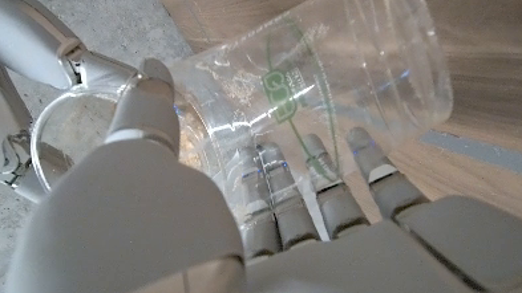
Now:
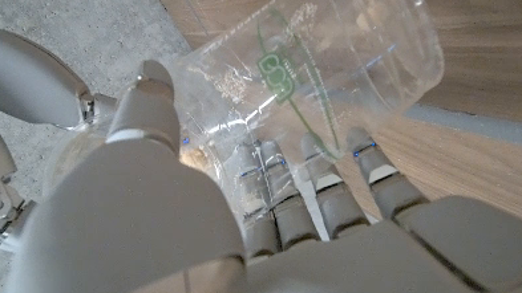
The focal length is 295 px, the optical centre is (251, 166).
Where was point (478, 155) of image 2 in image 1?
[464, 174]
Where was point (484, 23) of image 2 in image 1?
[465, 54]
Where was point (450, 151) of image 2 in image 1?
[438, 169]
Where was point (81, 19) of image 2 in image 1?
[86, 23]
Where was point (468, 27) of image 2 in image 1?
[451, 56]
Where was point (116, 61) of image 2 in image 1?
hidden
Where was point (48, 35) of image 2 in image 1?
hidden
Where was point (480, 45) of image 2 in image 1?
[462, 74]
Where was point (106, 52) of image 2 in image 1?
[110, 55]
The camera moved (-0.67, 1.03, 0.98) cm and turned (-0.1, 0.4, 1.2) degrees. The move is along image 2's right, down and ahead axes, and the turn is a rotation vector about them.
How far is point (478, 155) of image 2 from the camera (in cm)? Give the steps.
In image 1: (464, 174)
Lens distortion: small
Corrected for the turn = (464, 174) rotated by (0.1, -0.4, -1.2) degrees = (461, 169)
Disparity in x = 461 - 478 = -17 px
Pixels from centre = 461 - 251 = 210 px
Depth = (focal length * move right - pixels from centre * move ahead) / disparity = (295 * (-0.67) - 210 * 0.98) / (-17) = (-197.65 - 205.8) / (-17) = -403.45 / (-17) = 23.7 cm
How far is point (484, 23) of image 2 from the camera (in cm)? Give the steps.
In image 1: (465, 54)
Lens distortion: small, but non-square pixels can throw off triangulation
Depth by eye: about 16.8 cm
